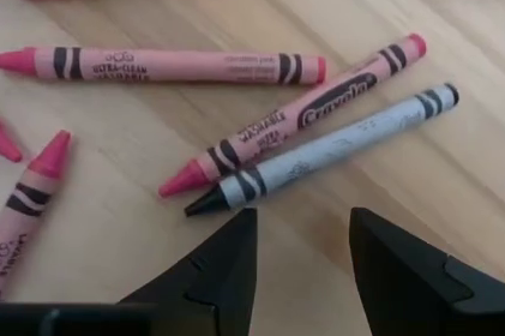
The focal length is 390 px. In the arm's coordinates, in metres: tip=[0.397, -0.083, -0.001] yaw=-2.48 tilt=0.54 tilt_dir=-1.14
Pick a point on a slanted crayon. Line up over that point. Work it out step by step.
Slanted crayon: at (16, 225)
Spot straight below the gripper: (307, 220)
Gap right in the picture ~ -0.075 m
Gap up in the picture ~ -0.001 m
Picture right, in the arm's axes = (cos(yaw), sin(yaw)) = (cos(-2.48), sin(-2.48)) = (-0.789, -0.614)
Picture up, in the arm's axes = (-sin(yaw), cos(yaw)) = (0.614, -0.789)
Move = gap right * picture right + gap up * picture up = -0.075 * (-0.789, -0.614) + (-0.001) * (0.614, -0.789) = (0.059, 0.047) m
Goal = tip + move = (0.397, -0.083) + (0.059, 0.047) = (0.456, -0.036) m
Length of the move = sqrt(0.059**2 + 0.047**2) = 0.075 m
Lined up before the move (within 0.02 m)? 0.075 >= 0.02, so no
